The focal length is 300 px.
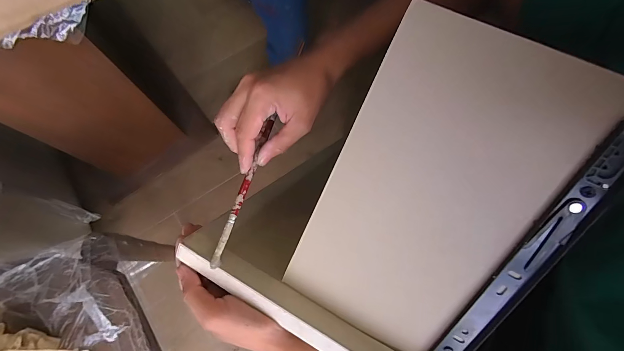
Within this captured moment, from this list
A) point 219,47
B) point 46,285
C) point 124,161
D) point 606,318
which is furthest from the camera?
point 219,47

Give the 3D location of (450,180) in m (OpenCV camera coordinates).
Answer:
(0.114, 0.004, 0.248)

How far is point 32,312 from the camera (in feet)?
1.321

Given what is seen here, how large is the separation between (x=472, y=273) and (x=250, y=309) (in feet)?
0.646

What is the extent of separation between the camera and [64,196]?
2.682 feet

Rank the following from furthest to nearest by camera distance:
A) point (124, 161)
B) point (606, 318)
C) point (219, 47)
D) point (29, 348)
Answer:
point (219, 47)
point (124, 161)
point (29, 348)
point (606, 318)

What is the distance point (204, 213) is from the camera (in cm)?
92.0

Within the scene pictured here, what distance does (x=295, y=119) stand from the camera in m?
0.309

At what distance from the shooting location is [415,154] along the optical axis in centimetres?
25.6

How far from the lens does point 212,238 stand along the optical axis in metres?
0.321

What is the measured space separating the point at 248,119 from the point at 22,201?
0.664m

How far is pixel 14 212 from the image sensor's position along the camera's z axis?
619 millimetres

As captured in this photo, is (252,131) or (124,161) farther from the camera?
(124,161)

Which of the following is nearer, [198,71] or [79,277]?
[79,277]

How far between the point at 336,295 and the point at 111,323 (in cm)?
32.9

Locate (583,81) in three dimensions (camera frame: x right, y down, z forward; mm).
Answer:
(169, -59, 187)

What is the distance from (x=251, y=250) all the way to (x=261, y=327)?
0.078 metres

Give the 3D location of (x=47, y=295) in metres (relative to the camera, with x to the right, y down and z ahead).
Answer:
(-0.358, 0.163, 0.407)

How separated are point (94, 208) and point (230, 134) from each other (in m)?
0.829

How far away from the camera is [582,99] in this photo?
190 millimetres

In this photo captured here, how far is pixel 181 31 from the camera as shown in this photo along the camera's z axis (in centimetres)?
102.8

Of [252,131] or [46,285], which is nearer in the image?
[252,131]

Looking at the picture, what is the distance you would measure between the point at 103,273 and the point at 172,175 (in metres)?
0.531
